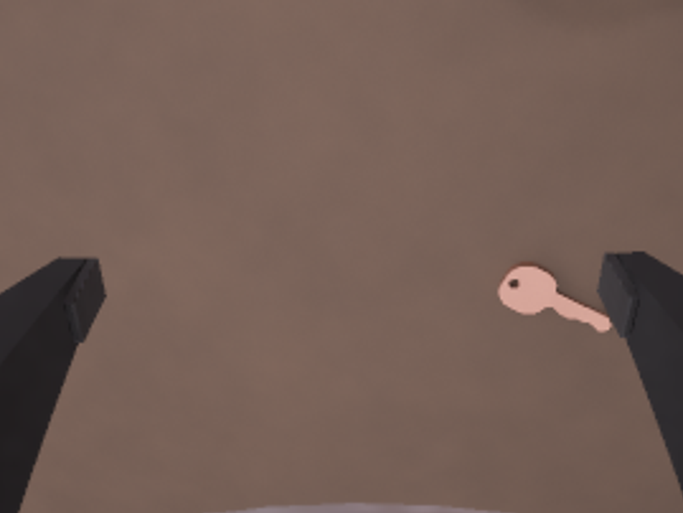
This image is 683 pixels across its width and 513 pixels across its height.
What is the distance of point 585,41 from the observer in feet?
0.672

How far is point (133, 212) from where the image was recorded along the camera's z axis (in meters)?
0.268

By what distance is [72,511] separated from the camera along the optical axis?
0.388m

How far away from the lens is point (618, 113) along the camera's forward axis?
0.214 metres

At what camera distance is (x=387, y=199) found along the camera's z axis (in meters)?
0.245

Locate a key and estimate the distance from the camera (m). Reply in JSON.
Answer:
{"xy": [544, 293], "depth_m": 0.249}

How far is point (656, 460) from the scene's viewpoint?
11.33 inches

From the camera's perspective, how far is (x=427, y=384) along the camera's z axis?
0.284m
